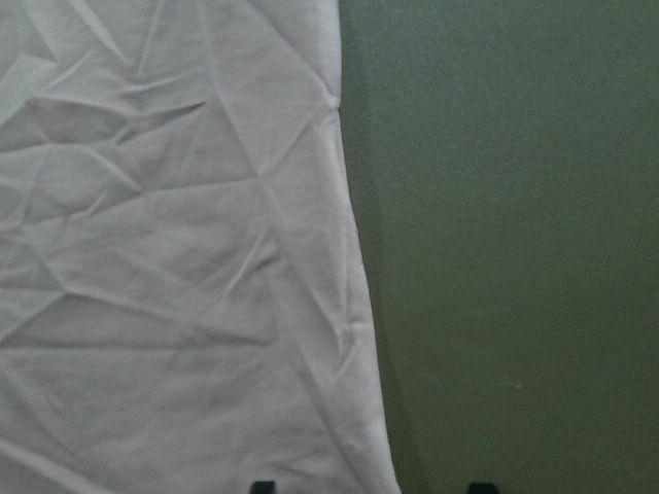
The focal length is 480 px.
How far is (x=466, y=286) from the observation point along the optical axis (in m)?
0.146

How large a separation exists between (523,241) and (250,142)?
91mm

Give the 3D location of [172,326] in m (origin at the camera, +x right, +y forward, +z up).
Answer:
(-0.051, 0.153, -0.026)

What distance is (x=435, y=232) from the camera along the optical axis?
0.148 meters

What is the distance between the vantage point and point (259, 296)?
15.1cm

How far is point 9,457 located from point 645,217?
214 mm

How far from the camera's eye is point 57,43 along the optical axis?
162 mm

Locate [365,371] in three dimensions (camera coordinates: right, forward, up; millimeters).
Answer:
(11, 146, -39)

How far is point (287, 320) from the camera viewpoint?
0.150 meters

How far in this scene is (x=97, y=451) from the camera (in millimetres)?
152

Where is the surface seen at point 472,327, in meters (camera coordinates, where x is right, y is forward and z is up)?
(0.043, 0.145, -0.025)

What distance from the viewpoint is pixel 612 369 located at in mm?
141

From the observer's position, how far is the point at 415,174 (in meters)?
0.150

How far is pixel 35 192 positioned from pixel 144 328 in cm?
6.0

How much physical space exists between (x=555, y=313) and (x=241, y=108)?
0.385 feet

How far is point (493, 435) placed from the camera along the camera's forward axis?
0.142 meters

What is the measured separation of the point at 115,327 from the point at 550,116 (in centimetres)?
15.3

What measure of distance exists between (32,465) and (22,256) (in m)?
0.068
